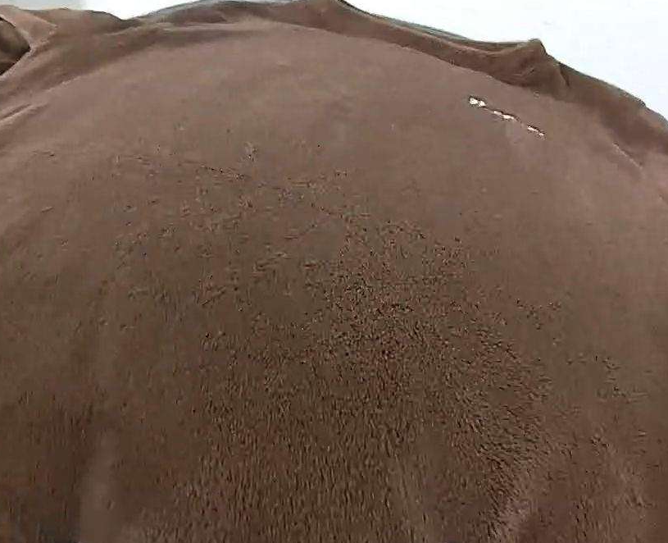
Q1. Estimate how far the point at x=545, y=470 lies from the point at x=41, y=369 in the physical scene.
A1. About 12.5 centimeters

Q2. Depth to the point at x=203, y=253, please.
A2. About 14.3 centimeters

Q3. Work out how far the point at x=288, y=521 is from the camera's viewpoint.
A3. About 9.1 centimeters

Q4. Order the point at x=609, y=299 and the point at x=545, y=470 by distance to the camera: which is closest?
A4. The point at x=545, y=470

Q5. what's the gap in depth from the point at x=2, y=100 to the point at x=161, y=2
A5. About 57.9 centimeters

